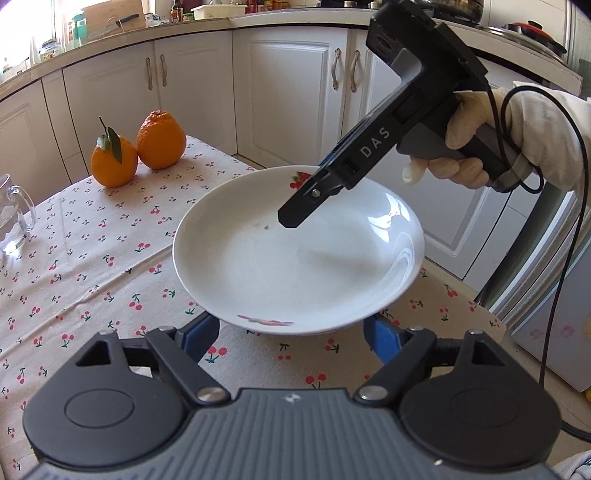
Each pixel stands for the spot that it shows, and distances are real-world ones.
Length of the straight line joining the spot at x=59, y=208 and the spot at x=85, y=270?
=> approximately 185 mm
Is the spot at x=429, y=110 or the spot at x=236, y=236 the nearer one?
=> the spot at x=429, y=110
Report the depth value at the spot at x=88, y=298.
=> approximately 209 mm
I need the actual distance from the spot at x=180, y=201 to the spot at x=236, y=236, not the on-screen one.
=> approximately 172 mm
